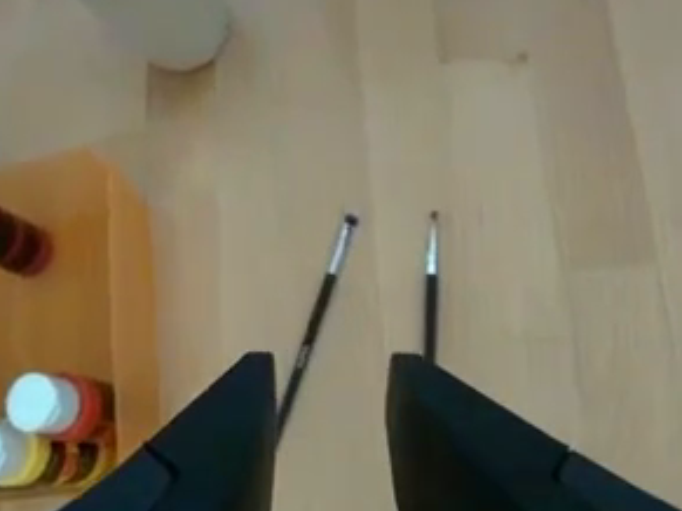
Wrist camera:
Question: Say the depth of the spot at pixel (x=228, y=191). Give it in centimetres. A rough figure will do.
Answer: 46

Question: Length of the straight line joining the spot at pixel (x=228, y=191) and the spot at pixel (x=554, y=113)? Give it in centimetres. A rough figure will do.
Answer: 19

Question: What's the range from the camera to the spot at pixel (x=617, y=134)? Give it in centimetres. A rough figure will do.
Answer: 42

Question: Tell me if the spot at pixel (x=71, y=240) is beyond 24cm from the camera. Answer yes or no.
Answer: yes

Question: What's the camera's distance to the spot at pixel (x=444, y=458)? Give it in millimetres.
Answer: 82

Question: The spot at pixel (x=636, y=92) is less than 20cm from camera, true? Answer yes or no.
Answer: no

